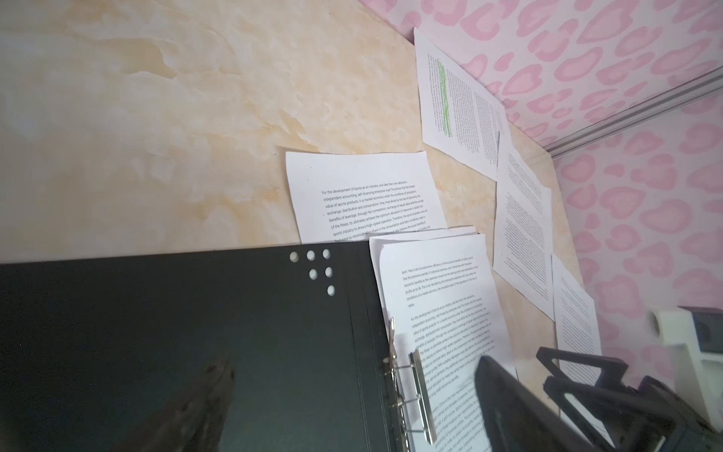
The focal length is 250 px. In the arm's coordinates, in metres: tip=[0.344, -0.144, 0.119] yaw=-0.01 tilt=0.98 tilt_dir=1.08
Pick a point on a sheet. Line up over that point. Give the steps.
Sheet: at (355, 195)
Spot straight below the gripper: (263, 352)
Offset right in the picture ≈ 0.077 m
Offset up in the picture ≈ 0.134 m
Picture right, in the arm's axes = (cos(yaw), sin(yaw)) = (cos(-0.01), sin(-0.01)) = (1.000, -0.010)
Picture up, in the arm's axes = (-sin(yaw), cos(yaw)) = (0.010, 1.000)
Move = offset right * picture right + offset up * picture up = 0.077 * (1.000, -0.010) + 0.134 * (0.010, 1.000) = (0.078, 0.133) m
New position = tip + move = (0.344, -0.144) + (0.078, 0.133) = (0.422, -0.011) m
Length of the move = sqrt(0.078^2 + 0.133^2) = 0.154 m
Lined up before moving (within 0.02 m)? 0.154 >= 0.02, so no
